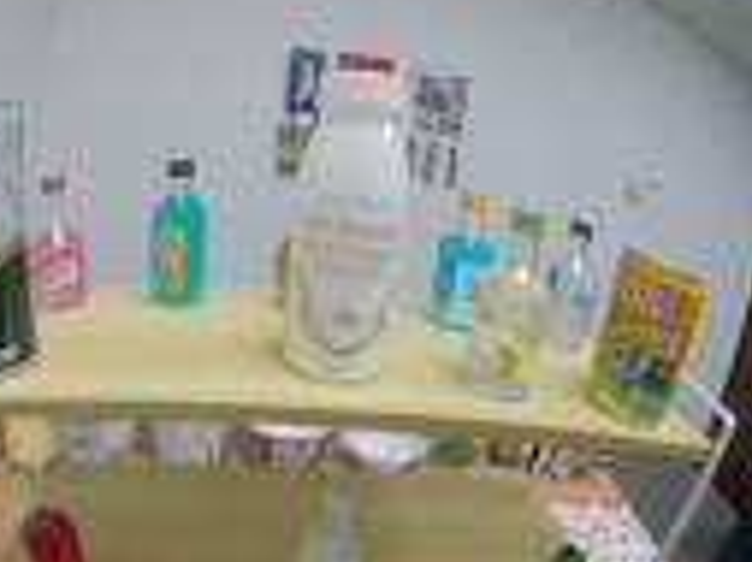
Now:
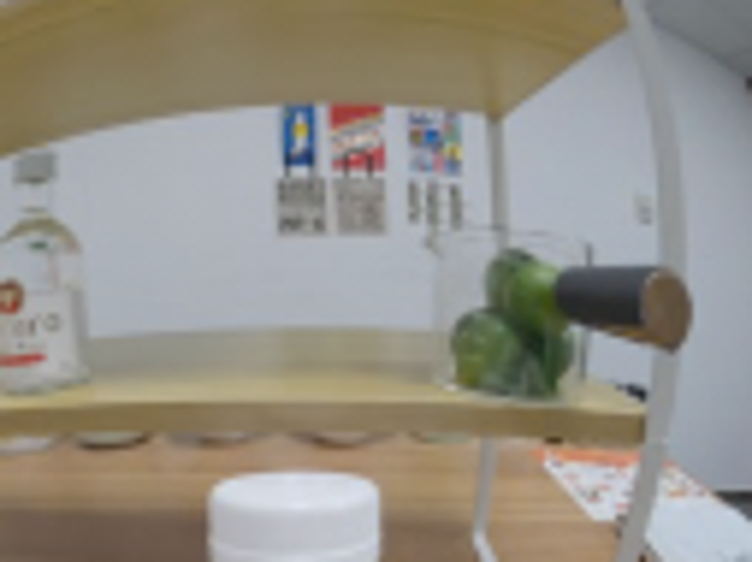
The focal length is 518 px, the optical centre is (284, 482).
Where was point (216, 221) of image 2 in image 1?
[213, 160]
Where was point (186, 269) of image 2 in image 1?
hidden
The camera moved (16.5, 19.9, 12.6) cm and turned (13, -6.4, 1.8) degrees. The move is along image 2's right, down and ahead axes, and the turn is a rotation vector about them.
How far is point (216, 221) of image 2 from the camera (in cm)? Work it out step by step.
Match in image 1: (213, 160)
Lens distortion: too large to triangulate
Depth ~ 180.1 cm
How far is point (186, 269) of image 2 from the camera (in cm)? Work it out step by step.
Match in image 1: hidden, so can't triangulate
Depth ~ 188.5 cm
